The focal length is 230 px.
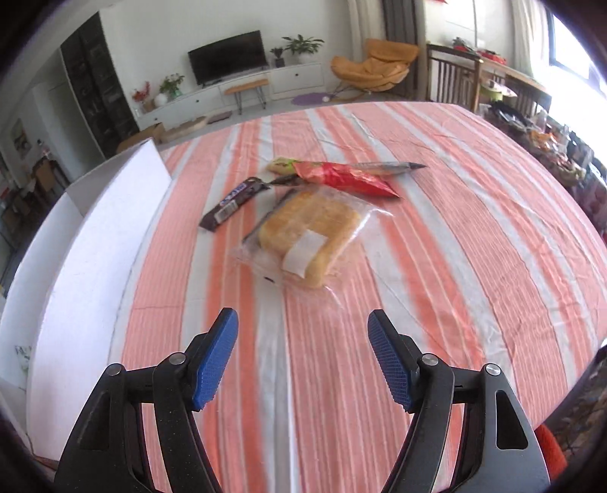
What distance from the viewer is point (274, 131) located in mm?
449

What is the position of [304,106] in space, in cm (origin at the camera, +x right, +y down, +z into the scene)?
(4.5, -143.4, 201.7)

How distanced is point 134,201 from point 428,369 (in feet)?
1.260

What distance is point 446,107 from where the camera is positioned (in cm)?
49.5

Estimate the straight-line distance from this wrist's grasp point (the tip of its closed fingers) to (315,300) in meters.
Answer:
0.072

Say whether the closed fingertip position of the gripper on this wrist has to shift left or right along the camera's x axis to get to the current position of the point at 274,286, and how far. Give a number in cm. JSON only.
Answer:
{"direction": "left", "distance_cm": 2.5}

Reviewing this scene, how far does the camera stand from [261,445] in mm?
127

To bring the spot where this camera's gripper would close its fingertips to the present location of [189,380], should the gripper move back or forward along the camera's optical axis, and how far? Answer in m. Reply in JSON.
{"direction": "back", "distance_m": 0.064}

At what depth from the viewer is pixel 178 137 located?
2.175 meters

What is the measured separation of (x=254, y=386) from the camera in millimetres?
158

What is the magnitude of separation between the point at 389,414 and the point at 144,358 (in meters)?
0.226

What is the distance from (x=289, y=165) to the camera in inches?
12.31

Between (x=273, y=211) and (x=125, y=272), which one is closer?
(x=273, y=211)

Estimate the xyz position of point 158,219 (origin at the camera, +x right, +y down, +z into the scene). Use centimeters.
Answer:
(-22.3, -5.0, 31.8)

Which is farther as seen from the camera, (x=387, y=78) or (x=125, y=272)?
(x=387, y=78)

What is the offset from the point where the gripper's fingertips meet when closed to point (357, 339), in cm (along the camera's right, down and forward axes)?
(4.5, 3.4, 4.3)

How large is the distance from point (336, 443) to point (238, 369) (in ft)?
0.318

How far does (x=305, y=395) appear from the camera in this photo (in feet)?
0.491

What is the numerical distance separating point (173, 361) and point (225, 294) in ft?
0.488

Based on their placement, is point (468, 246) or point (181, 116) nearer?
point (468, 246)

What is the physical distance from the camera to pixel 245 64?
2.054 meters

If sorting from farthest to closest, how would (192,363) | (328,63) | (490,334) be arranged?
1. (328,63)
2. (490,334)
3. (192,363)

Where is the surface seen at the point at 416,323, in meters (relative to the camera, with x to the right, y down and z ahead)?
(0.097, 0.061, 0.170)

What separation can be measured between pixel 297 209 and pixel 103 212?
0.817 feet

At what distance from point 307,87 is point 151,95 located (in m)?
2.002

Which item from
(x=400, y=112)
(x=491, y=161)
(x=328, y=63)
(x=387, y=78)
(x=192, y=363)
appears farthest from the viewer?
(x=328, y=63)

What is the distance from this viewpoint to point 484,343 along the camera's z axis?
142mm
